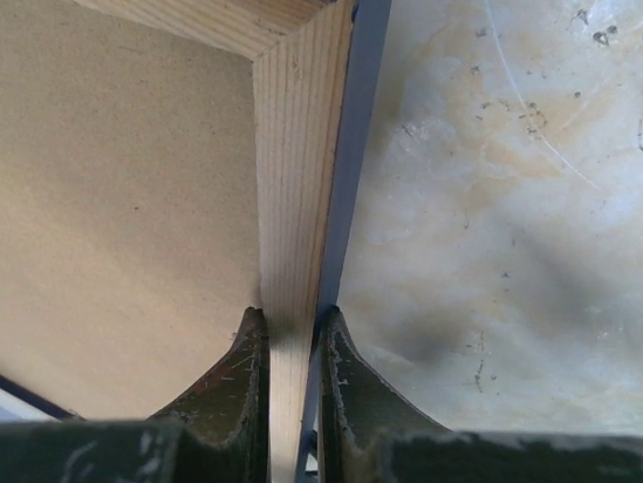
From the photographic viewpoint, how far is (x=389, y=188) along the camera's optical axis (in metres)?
0.174

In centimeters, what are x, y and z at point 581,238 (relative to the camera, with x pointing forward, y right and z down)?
(16.6, 8.5, -0.1)

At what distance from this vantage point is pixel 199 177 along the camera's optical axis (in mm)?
130

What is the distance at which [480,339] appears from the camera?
226mm

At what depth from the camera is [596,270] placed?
175mm

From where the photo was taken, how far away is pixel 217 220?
14.0 cm

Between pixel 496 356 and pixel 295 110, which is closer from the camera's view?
pixel 295 110

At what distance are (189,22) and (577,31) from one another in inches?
3.52

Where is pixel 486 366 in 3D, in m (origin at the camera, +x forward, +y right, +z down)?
(0.241, 0.079, 0.059)

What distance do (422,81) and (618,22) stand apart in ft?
0.156

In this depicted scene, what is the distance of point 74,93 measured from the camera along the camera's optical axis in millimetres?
130

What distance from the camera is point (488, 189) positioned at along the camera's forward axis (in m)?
0.162

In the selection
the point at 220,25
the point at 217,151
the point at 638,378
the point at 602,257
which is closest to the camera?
the point at 220,25

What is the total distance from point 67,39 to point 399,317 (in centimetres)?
16.9

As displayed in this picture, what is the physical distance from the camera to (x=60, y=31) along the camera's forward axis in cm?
11.6

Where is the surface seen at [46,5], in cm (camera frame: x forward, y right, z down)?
(11.2, -6.2, -5.3)

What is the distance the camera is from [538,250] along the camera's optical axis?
0.577 feet

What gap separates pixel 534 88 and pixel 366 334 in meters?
0.149

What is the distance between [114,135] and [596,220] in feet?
0.478

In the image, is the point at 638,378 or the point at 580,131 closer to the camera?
the point at 580,131

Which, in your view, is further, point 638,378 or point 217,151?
point 638,378

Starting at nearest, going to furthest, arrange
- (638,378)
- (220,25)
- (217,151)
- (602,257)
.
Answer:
(220,25) → (217,151) → (602,257) → (638,378)
